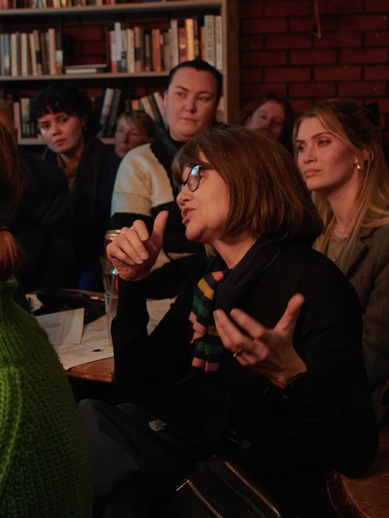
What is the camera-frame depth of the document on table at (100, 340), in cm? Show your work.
Edges: (60, 362), (173, 299)
Real size across the line of sight ≈ 39.5 cm
Apparent size = sqrt((173 - 60)^2 + (362 - 299)^2) = 129 px
Focal length ≈ 710 px
Depth = focal length * real size / apparent size = 710 * 39.5 / 129 = 217.4 cm
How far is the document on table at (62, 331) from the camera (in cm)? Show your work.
Edges: (35, 317), (83, 308)
Real size across the line of sight ≈ 16.2 cm
Apparent size = sqrt((83 - 35)^2 + (317 - 308)^2) = 49 px
Depth = focal length * real size / apparent size = 710 * 16.2 / 49 = 234.7 cm
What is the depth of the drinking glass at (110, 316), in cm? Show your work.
Edges: (111, 291), (111, 346)
Real size across the line of sight ≈ 16.4 cm
Apparent size = 346 - 291 = 55 px
Depth = focal length * real size / apparent size = 710 * 16.4 / 55 = 211.7 cm
